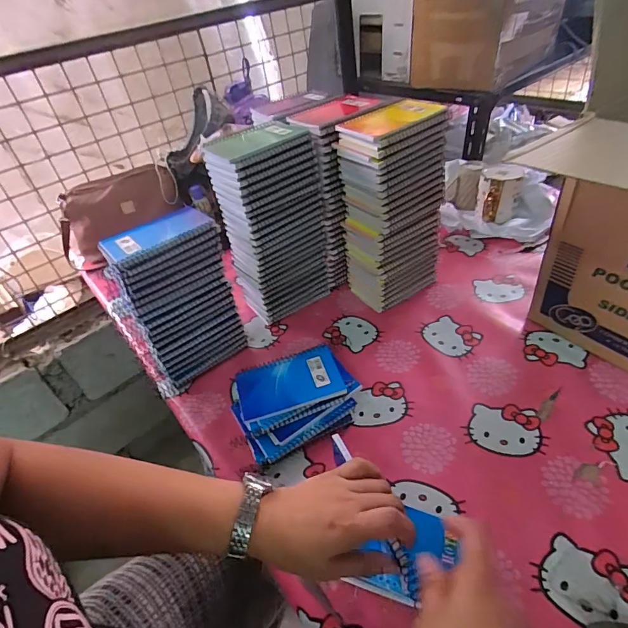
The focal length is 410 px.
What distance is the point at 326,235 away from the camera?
67.5 cm

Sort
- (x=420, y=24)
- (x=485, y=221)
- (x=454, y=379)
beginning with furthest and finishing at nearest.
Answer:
1. (x=420, y=24)
2. (x=485, y=221)
3. (x=454, y=379)

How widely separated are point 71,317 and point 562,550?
1.112 meters

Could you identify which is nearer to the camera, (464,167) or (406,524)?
(406,524)

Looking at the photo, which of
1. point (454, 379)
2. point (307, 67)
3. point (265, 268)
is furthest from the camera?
point (307, 67)

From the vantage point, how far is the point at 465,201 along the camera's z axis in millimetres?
890

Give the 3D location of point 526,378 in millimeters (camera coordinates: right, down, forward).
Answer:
(286, 87, 551)

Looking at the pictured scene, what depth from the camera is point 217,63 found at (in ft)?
3.417

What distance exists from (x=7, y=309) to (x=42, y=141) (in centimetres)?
40.1

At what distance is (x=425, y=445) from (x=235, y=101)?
942 mm

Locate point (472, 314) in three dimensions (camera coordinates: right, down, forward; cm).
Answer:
(25.1, 0.2, 64.8)

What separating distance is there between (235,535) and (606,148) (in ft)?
1.647

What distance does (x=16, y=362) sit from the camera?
1.013 metres

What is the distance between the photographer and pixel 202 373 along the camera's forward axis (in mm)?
624

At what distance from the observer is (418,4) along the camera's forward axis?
0.922m

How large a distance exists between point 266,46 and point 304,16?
5.78 inches

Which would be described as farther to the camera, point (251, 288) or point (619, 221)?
point (251, 288)

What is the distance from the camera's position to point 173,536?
0.335 m

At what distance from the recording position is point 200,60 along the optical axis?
3.321 ft

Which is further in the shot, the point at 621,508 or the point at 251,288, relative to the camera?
the point at 251,288

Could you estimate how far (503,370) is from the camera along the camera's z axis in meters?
0.566

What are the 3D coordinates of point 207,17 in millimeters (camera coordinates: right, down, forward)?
(-257, -717, 990)

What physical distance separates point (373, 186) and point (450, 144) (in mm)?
828
